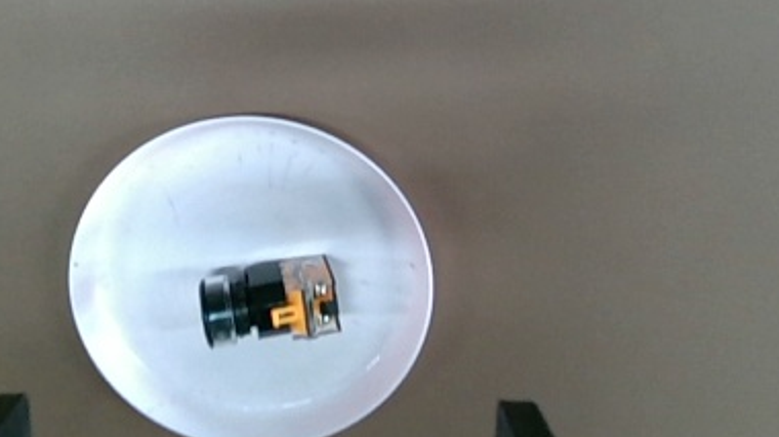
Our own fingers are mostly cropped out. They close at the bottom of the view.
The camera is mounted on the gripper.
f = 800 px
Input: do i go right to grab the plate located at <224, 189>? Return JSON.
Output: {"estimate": false}
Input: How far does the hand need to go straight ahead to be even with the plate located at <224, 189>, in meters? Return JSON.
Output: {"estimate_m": 0.244}
